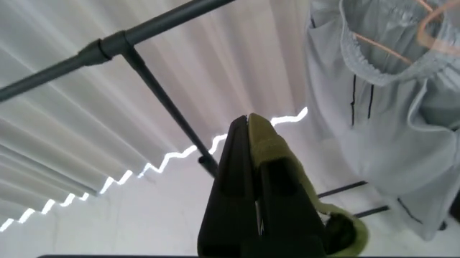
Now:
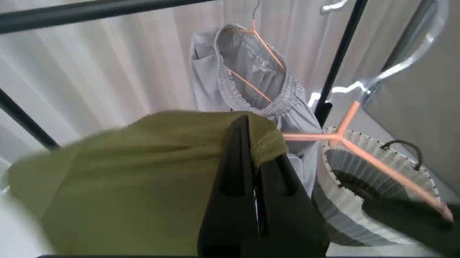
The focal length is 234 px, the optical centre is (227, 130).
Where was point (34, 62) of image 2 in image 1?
[154, 63]
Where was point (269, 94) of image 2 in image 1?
[409, 54]
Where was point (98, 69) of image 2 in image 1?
[201, 63]
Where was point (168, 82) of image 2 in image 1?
[263, 67]
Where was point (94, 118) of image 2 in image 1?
[199, 109]
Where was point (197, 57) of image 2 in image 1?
[314, 26]
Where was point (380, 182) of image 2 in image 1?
out of view
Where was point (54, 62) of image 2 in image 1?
[168, 61]
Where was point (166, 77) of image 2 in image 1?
[261, 62]
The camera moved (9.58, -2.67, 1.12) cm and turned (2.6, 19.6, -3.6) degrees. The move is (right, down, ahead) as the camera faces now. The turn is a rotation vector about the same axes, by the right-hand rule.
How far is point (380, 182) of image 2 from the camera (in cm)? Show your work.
In image 1: out of view, so can't triangulate
Depth ≈ 112.1 cm
